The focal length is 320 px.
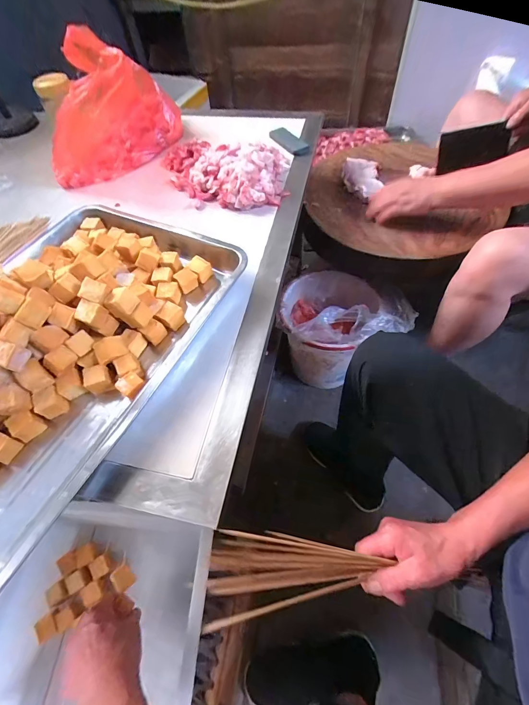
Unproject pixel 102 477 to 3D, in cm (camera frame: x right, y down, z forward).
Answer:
(-17.2, 13.4, 34.0)

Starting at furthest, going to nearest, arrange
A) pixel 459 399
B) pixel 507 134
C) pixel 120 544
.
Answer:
1. pixel 507 134
2. pixel 120 544
3. pixel 459 399

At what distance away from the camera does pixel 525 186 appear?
549mm

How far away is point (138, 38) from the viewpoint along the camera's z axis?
106.8 cm

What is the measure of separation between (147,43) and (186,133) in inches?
25.79

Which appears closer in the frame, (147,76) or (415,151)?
(147,76)

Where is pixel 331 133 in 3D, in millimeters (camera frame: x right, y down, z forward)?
(223, -725, 1055)

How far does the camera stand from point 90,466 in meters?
0.301

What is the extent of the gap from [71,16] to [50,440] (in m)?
1.566

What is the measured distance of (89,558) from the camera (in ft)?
1.593

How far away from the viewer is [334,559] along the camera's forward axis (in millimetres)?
349

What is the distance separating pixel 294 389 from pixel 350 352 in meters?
0.251

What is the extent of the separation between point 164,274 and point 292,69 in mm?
1099

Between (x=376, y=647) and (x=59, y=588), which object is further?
(x=376, y=647)

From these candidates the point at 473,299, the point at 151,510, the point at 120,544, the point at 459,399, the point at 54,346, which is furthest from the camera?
the point at 473,299

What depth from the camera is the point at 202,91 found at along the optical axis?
1.078 meters

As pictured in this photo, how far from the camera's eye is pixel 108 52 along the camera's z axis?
48.2 cm

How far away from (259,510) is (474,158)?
38.87 inches

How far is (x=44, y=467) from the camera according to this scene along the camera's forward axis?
350 mm

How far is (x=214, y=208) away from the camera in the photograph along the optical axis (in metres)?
0.561

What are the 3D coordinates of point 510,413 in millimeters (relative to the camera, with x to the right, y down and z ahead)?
(337, 84, 437)

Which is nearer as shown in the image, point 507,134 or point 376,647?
point 376,647

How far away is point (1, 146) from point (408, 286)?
925mm
